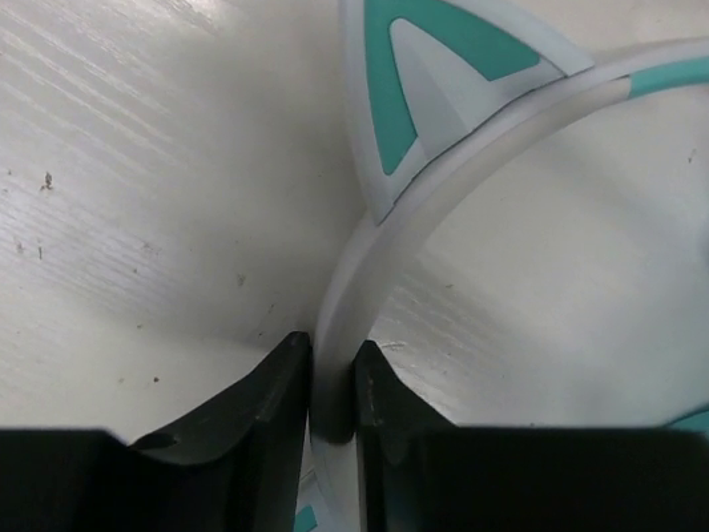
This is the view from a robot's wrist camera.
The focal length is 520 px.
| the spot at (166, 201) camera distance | 0.127 m |
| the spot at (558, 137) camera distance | 0.139 m |
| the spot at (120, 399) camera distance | 0.144 m |
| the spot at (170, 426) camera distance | 0.084 m |
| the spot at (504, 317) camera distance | 0.157 m |
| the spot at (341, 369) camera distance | 0.128 m |
